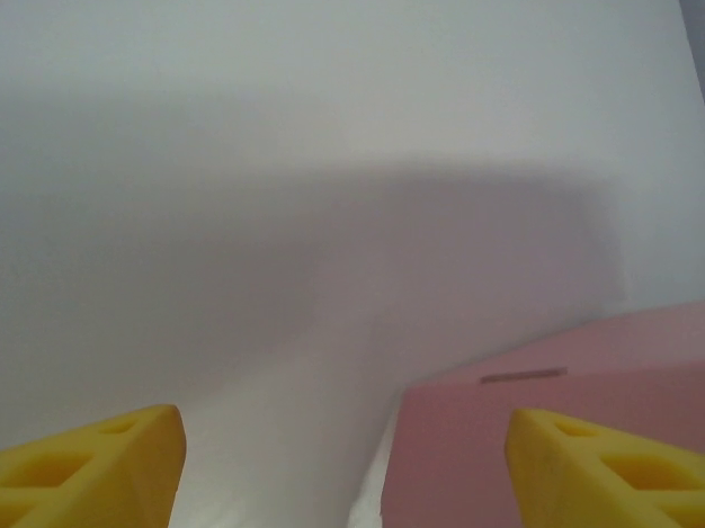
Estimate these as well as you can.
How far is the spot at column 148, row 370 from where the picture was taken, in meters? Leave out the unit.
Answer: 0.121
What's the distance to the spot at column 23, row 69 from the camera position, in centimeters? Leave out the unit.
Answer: 11.4
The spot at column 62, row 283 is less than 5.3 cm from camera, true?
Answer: no
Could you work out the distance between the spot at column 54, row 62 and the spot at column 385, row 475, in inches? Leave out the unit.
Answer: 6.7
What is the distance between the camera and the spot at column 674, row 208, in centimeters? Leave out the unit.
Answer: 43.4
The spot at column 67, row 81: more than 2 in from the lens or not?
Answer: yes
